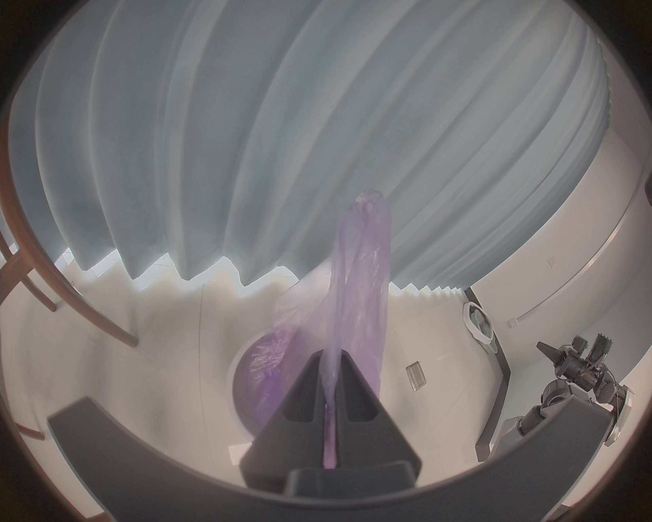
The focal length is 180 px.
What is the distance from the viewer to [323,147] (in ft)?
0.963

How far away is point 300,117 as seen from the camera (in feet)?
0.721

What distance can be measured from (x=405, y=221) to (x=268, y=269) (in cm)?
45.9

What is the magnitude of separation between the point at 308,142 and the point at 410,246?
0.548 meters

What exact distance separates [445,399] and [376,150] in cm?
105.8

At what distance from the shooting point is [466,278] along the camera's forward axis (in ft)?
3.853

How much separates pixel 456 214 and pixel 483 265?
93.1 centimetres

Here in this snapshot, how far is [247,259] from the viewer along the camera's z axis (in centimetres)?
44.4

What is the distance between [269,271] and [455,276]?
1222mm

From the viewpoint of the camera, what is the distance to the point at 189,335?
36.6 cm

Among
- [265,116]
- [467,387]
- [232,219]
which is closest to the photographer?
[265,116]

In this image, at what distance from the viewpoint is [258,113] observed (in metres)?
0.231

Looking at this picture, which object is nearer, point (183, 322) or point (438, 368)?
point (183, 322)

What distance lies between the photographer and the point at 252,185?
1.034 ft

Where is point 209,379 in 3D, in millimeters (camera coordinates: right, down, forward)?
(-285, 290, 331)

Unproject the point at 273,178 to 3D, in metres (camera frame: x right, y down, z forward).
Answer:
(-0.096, -0.152, 0.299)

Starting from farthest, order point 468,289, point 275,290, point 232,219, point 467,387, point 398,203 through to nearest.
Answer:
point 468,289 → point 467,387 → point 275,290 → point 398,203 → point 232,219

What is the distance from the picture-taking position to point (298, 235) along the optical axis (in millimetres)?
478

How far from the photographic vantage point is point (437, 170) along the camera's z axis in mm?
386

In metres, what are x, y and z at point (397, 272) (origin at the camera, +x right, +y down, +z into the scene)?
(0.310, 0.047, 0.720)

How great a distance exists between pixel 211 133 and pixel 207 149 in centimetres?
2.8

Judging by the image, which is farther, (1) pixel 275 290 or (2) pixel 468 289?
(2) pixel 468 289

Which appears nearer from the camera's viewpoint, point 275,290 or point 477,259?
point 275,290
